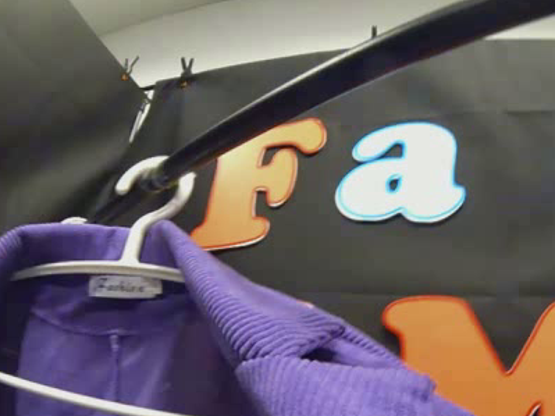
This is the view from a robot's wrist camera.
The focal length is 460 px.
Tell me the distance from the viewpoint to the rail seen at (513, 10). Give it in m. 0.123
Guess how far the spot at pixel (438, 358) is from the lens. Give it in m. 0.601
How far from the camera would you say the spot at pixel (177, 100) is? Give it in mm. 1346
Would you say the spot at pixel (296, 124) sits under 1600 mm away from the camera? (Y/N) Y
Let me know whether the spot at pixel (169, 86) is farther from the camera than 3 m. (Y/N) N
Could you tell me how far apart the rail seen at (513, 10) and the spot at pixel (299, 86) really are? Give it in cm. 10.6
